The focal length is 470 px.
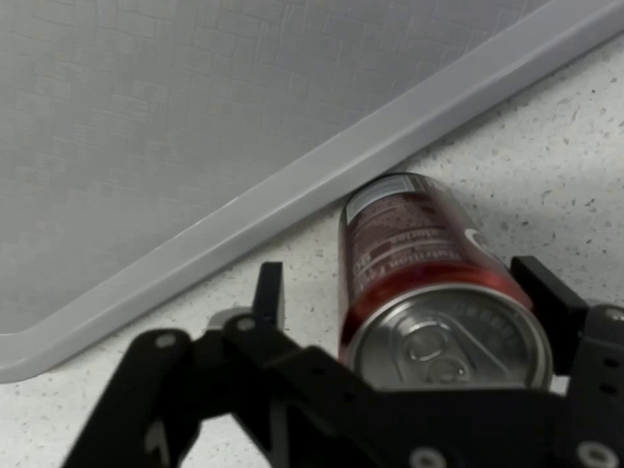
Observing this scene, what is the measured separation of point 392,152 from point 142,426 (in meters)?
0.139

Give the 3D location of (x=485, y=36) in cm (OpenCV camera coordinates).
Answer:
(6.8, -7.7, 18.5)

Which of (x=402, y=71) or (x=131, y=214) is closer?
(x=402, y=71)

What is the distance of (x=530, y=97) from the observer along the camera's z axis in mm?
196

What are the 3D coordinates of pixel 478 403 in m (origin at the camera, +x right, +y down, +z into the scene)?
(0.032, 0.032, 0.091)

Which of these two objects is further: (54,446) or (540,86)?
(54,446)

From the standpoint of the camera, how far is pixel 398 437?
0.241 ft

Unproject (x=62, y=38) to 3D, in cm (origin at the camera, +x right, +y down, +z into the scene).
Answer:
(-10.2, -8.0, 19.2)

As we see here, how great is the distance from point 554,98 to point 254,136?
0.412 ft

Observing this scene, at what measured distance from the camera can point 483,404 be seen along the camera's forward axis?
0.297 ft

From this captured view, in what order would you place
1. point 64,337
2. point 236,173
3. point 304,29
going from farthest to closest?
point 64,337, point 236,173, point 304,29

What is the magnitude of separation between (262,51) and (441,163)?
9.0 centimetres

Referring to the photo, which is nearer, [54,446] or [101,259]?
[101,259]

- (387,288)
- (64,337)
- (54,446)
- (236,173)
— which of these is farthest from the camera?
(54,446)

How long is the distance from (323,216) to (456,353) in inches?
4.14

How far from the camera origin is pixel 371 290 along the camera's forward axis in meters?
0.132

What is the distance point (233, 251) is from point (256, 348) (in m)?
0.107

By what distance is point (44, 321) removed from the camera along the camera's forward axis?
0.245 meters

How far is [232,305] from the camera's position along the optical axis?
0.241 meters

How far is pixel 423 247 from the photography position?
13.8 cm

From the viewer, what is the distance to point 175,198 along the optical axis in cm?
21.6

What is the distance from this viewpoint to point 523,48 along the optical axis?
0.178 metres

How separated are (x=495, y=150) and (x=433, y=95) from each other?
4.0cm
